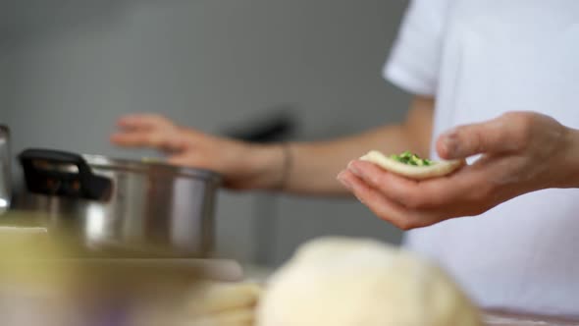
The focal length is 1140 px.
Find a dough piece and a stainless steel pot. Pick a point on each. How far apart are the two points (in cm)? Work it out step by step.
Dough piece: pixel (412, 168), depth: about 102.7 cm
Stainless steel pot: pixel (123, 202), depth: about 125.8 cm
Offset across the image: about 29.6 cm
Depth offset = 125.8 - 102.7 = 23.1 cm
Total distance = sqrt(offset across the image^2 + depth offset^2) = sqrt(29.6^2 + 23.1^2) = 37.5 cm
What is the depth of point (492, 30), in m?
1.372
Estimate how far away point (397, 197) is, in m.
1.005
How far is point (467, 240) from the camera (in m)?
1.382
